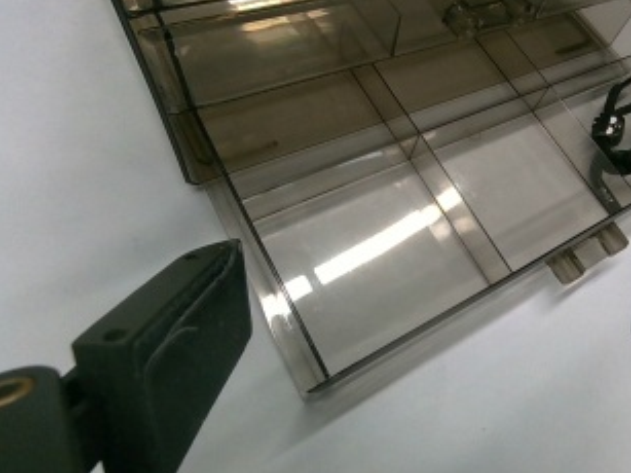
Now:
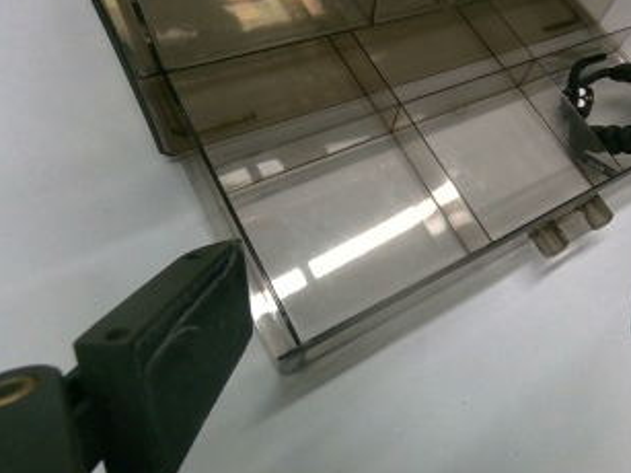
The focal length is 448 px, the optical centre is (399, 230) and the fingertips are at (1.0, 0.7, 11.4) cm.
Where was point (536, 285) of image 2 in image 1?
[552, 310]
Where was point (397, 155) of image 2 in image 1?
[415, 181]
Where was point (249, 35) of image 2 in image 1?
[275, 71]
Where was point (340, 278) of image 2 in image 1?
[363, 307]
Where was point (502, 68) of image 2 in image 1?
[517, 94]
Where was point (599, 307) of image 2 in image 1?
[614, 331]
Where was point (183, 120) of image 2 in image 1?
[208, 149]
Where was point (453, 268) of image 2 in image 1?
[474, 299]
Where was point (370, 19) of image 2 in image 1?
[391, 52]
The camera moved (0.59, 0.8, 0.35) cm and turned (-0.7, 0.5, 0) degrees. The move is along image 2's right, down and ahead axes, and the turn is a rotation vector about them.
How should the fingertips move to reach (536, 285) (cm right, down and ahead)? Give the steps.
In image 1: (552, 310)
Lens distortion: small
Corrected for the turn = (552, 310) rotated by (0.7, -0.5, 0) degrees = (547, 304)
Parallax in y = 304 - 285 = 19 px
Pixels from centre = 304 - 230 = 74 px
Depth = (focal length · move down - pixels from centre · move ahead) / parallax = (448 · 0.8 - 74 · 0.35) / 19 = (358.4 - 25.9) / 19 = 332.5 / 19 = 17.5 cm
Right of the camera = (x - centre x) · depth / focal length = (536 - 399) · 17.5 / 448 = 5.4 cm
Down from the camera = (y - centre y) · depth / focal length = (285 - 230) · 17.5 / 448 = 2.1 cm
Offset = (right, down, depth) - fingertips = (5.4, 2.1, 17.5) - (1.0, 0.7, 11.4) = (4.4, 1.4, 6.1) cm
Between the fingers? no
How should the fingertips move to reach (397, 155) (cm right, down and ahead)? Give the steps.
In image 1: (415, 181)
Lens distortion: small
Corrected for the turn = (415, 181) rotated by (0.7, -0.5, 0) degrees = (411, 175)
Parallax in y = 175 - 155 = 20 px
Pixels from centre = 175 - 230 = -55 px
Depth = (focal length · move down - pixels from centre · move ahead) / parallax = (448 · 0.8 - (-55) · 0.35) / 20 = (358.4 - (-19.25)) / 20 = 377.65 / 20 = 18.9 cm
Right of the camera = (x - centre x) · depth / focal length = (397 - 399) · 18.9 / 448 = -0.1 cm
Down from the camera = (y - centre y) · depth / focal length = (155 - 230) · 18.9 / 448 = -3.2 cm
Offset = (right, down, depth) - fingertips = (-0.1, -3.2, 18.9) - (1.0, 0.7, 11.4) = (-1.1, -3.9, 7.5) cm
Between the fingers? no
